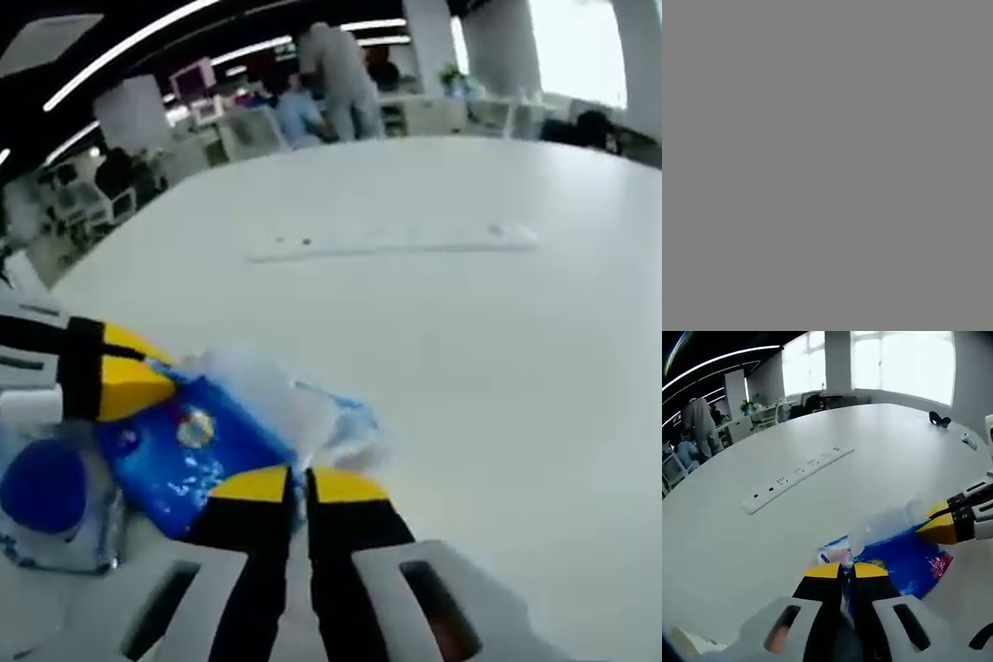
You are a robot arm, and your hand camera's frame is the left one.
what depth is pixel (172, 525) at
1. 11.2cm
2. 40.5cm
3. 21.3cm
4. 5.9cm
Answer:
1
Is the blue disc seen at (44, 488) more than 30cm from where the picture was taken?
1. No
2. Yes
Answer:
1
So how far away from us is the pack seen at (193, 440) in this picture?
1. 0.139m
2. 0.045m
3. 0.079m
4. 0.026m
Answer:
1
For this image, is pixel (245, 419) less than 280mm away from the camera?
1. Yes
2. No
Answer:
1
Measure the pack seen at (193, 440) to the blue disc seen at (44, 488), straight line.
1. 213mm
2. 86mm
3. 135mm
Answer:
3
